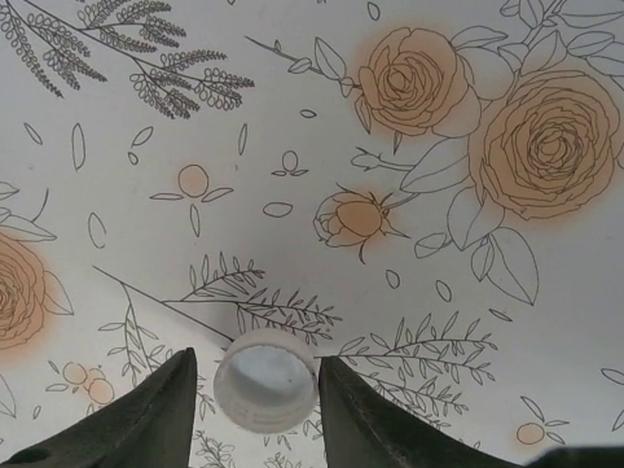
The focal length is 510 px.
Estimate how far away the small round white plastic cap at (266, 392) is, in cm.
14.7
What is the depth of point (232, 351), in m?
0.14
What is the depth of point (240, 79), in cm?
13.9
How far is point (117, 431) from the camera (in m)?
0.09
